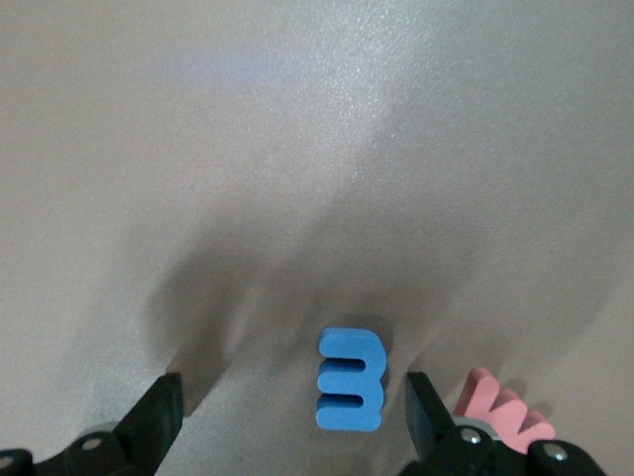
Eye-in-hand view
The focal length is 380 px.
Cutting the print down the middle and keeping only the right piece, would you still have most of the pink letter at pixel (505,411)?
=> Yes
If you tore the picture into two strips with a vertical tear separating the pink letter at pixel (505,411) from the small blue letter at pixel (352,380), which strip would the small blue letter at pixel (352,380) be on, the right or left strip?
=> Left
